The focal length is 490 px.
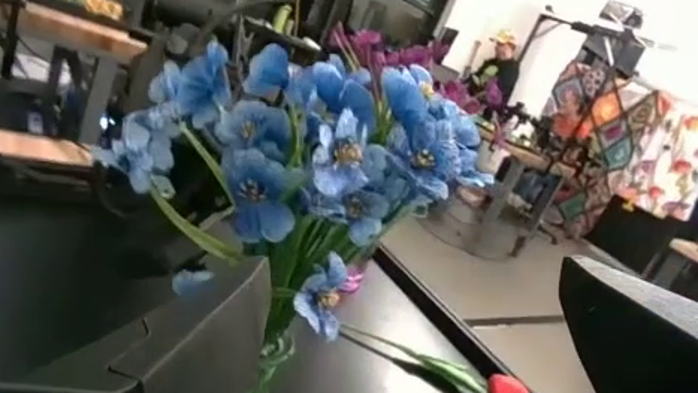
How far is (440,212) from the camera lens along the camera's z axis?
13.618ft

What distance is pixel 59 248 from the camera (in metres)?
0.519

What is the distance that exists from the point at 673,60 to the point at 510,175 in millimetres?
2366

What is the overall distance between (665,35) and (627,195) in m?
1.566

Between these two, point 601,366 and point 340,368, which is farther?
point 340,368

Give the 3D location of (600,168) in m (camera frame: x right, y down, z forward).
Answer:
(2.585, -0.293, 4.811)

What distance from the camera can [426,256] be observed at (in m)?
3.174

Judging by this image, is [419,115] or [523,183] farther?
[523,183]

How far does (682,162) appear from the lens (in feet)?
13.905

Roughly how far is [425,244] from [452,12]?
3.369 meters

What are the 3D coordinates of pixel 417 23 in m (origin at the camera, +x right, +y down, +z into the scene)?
(0.807, -2.019, 5.606)

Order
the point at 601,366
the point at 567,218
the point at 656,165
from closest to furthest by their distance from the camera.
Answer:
the point at 601,366 → the point at 656,165 → the point at 567,218

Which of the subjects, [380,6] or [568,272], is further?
[380,6]

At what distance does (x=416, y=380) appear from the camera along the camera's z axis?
54.4 centimetres

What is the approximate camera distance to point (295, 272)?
0.748 feet

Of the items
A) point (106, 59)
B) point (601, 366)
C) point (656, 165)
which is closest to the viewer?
point (601, 366)

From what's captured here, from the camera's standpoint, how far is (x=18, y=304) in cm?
43.3

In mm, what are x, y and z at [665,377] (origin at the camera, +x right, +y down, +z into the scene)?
(49, 28, 71)

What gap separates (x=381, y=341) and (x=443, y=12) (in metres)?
5.582

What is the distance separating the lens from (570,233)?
197.68 inches

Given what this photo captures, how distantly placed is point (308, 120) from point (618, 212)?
5.332 m

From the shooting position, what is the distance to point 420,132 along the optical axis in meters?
0.201

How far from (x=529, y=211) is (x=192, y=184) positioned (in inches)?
147.54
